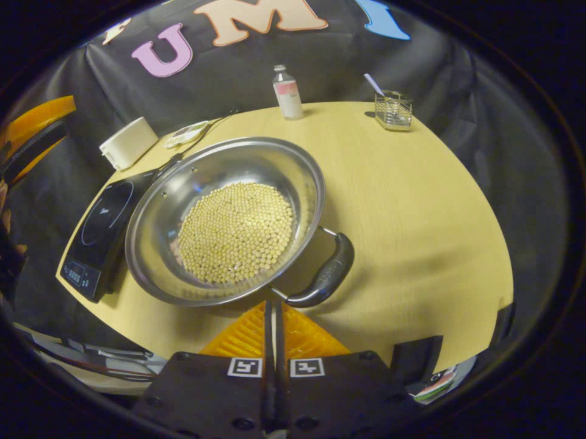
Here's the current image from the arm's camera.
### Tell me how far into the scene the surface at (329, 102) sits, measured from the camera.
The surface at (329, 102) has a depth from the camera of 600 millimetres.

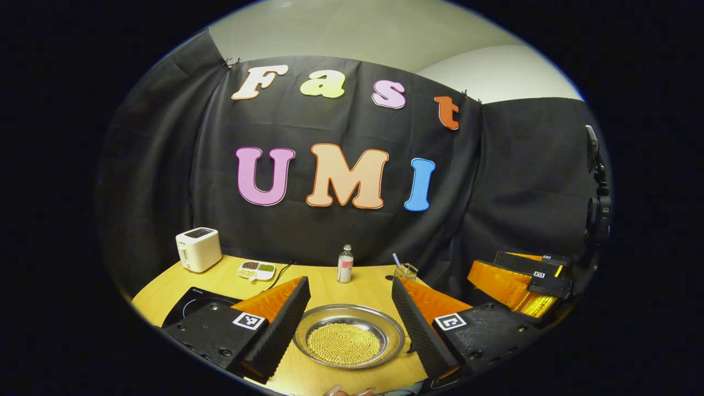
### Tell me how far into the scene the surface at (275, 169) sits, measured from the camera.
The surface at (275, 169) has a depth from the camera of 718 millimetres.

